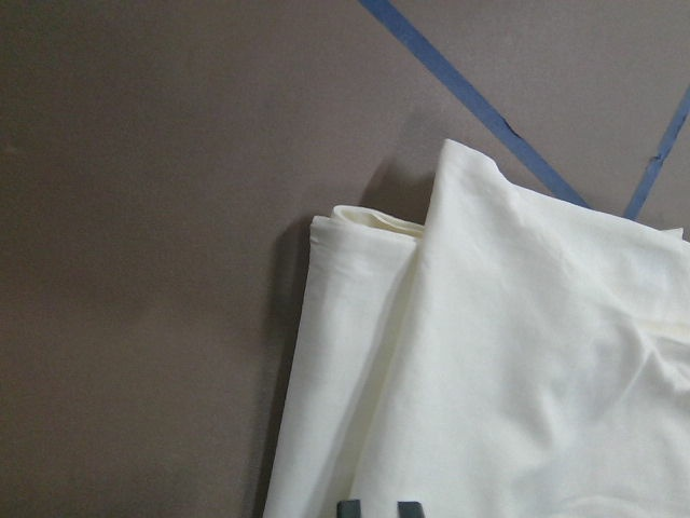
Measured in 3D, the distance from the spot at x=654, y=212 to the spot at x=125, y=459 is 0.304 metres.
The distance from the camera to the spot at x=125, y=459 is 0.190 metres.
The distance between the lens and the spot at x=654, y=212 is 0.295 metres.
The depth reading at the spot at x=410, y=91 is 0.226 metres.
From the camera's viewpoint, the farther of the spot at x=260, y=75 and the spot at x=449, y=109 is the spot at x=449, y=109.
